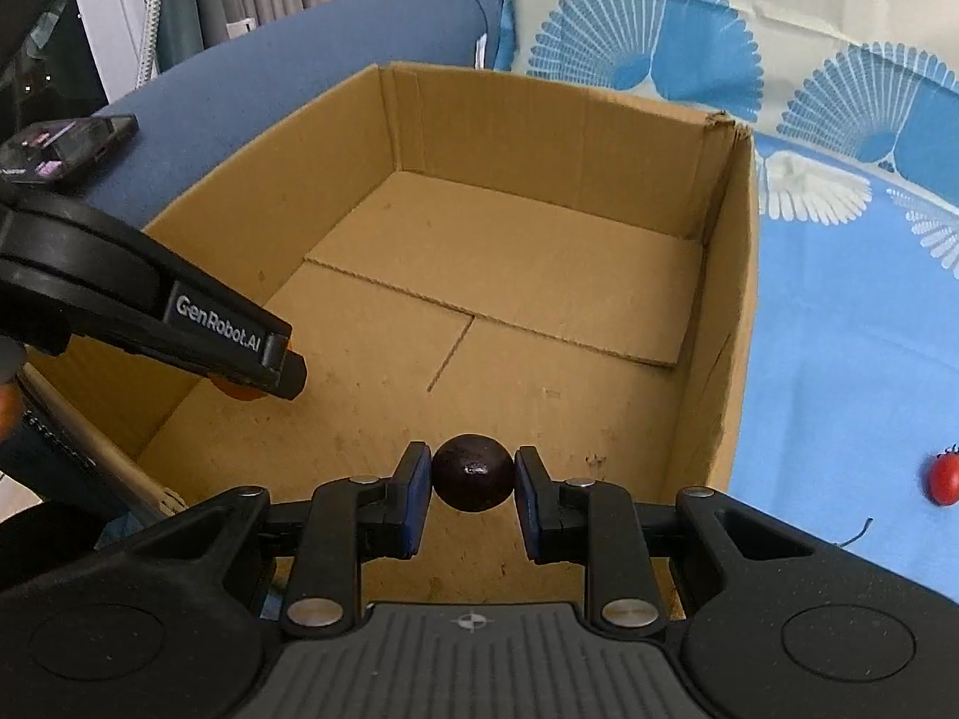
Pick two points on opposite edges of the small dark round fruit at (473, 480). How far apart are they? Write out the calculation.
Physical span ≈ 2.2 cm
Edge pixels: (473, 434), (473, 513)
Span in pixels = 513 - 434 = 79 px
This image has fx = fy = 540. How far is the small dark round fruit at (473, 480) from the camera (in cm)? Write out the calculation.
Depth = focal length * physical span / span in pixels = 540 * 2.2 / 79 = 15.0 cm
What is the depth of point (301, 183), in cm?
34.6
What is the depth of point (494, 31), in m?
0.561
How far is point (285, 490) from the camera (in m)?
0.253
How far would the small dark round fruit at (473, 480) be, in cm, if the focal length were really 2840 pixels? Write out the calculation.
Depth = focal length * physical span / span in pixels = 2840 * 2.2 / 79 = 79.1 cm
